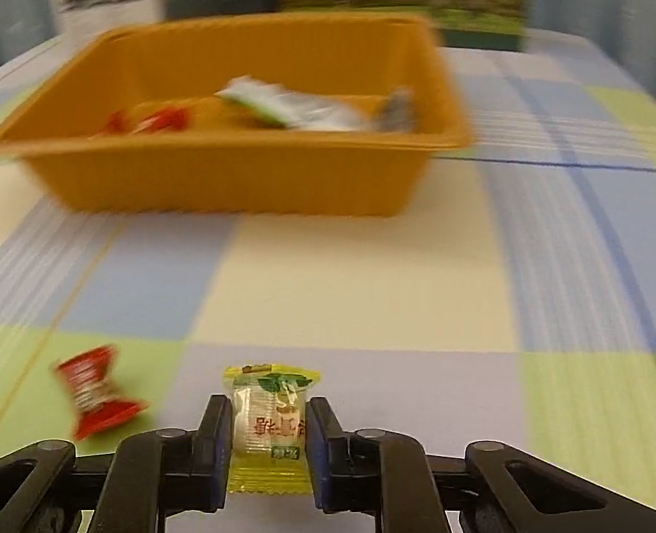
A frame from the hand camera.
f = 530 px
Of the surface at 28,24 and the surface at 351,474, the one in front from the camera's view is the surface at 351,474.
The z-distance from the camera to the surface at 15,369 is twenty-one centimetres.
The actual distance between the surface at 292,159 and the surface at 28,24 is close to one hundred eighteen centimetres.
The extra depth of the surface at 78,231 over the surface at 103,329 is six centimetres.
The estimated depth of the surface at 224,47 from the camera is forty centimetres.
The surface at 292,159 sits twenty-six centimetres from the camera.
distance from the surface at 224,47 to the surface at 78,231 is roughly twenty centimetres
